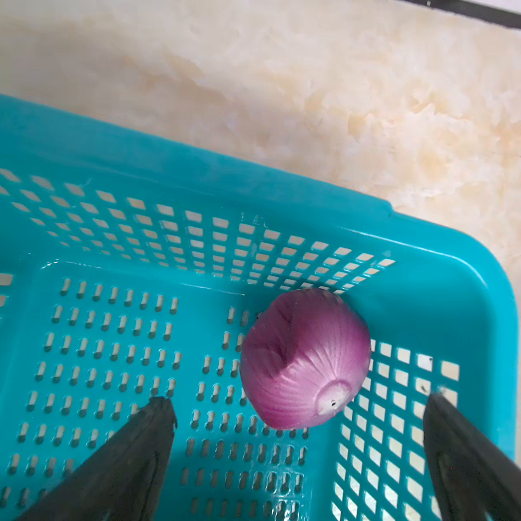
Input: How far to the side of the end effector does the purple onion lie?
Output: right: 0.006 m
Input: How far to the side of the end effector does the teal basket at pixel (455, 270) lie?
a) right: 0.069 m
b) left: 0.069 m
Output: a
Input: Give me the range from the camera to the purple onion.
a) 0.040 m
b) 0.073 m
c) 0.136 m
Output: c
